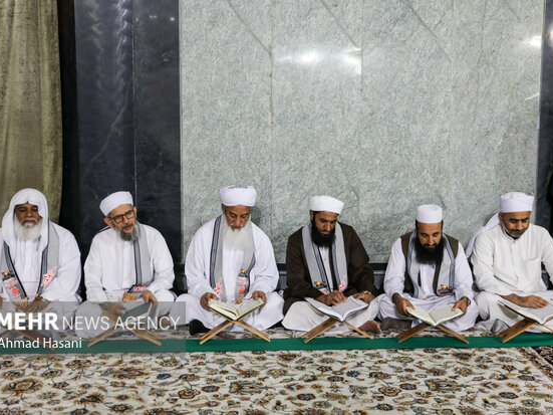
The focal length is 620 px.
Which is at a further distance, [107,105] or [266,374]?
[107,105]

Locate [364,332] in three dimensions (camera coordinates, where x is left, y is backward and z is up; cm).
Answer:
(-62, -438, -88)

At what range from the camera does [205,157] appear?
5.40m

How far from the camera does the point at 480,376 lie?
3.58m

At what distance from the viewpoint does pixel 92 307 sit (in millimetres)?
4272

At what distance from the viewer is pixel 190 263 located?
4.67 m

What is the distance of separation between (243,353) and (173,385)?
647mm

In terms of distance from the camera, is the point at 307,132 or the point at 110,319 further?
the point at 307,132

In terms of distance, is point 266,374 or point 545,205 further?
point 545,205

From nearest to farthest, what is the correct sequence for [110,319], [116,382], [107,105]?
[116,382]
[110,319]
[107,105]

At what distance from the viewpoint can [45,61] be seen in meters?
5.55

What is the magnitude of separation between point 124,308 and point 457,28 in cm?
363

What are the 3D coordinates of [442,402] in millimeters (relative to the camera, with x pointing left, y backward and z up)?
(-859, -3216, -1010)

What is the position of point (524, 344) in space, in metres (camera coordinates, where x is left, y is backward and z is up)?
(-1.67, -4.17, -0.92)

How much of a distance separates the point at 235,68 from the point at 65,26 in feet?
5.08

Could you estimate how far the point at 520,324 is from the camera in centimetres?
424

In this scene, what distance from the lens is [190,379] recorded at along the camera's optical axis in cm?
351

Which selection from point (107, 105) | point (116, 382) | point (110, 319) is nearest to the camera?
point (116, 382)

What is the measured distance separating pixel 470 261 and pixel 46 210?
3.42 meters

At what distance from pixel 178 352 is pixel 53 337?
2.92ft

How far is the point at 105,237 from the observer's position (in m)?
4.65

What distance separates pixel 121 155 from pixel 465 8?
321 centimetres

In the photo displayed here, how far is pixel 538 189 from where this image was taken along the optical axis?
556 cm
